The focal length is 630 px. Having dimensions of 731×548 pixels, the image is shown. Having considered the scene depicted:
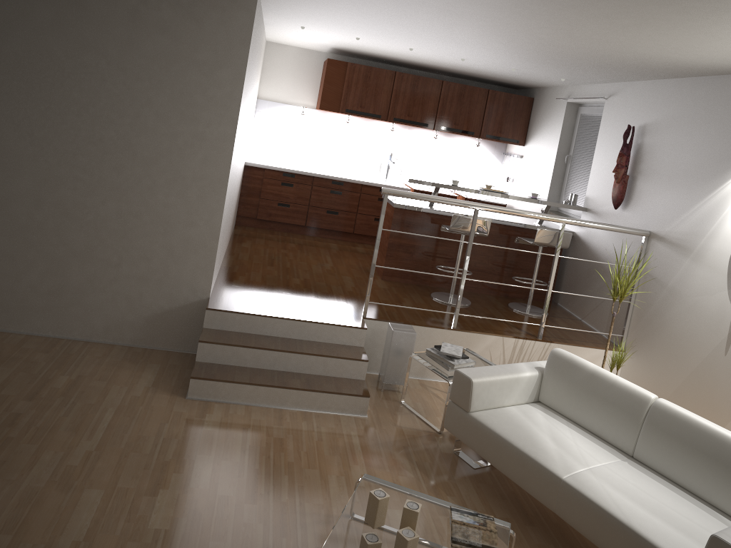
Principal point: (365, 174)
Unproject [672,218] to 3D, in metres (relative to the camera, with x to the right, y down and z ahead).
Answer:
(2.46, 0.36, 5.01)

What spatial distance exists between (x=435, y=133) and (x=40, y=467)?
6.38 m

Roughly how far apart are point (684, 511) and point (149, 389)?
3169 millimetres

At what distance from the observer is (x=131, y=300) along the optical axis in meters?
4.71

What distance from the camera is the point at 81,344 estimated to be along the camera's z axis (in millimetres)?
4618

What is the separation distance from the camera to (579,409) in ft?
12.5

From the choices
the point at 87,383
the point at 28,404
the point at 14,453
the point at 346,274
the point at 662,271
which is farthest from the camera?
the point at 346,274

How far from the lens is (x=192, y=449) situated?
351 centimetres

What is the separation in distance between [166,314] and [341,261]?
94.1 inches

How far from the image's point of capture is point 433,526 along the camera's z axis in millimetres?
2805

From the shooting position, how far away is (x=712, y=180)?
4.64 meters

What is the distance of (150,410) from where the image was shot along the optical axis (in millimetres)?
3854

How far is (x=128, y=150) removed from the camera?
4591mm

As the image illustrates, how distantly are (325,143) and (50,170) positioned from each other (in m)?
4.26

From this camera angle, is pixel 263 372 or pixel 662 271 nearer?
pixel 263 372

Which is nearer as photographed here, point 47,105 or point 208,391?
point 208,391

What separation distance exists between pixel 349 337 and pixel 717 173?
2.98 m

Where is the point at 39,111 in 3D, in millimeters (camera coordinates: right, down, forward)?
(-2333, -447, 4475)

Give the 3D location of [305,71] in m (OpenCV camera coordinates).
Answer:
(-0.79, -1.36, 8.27)

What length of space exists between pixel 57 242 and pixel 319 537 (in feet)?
9.45

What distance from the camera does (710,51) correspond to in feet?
12.9

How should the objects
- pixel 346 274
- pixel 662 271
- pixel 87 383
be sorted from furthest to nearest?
pixel 346 274
pixel 662 271
pixel 87 383
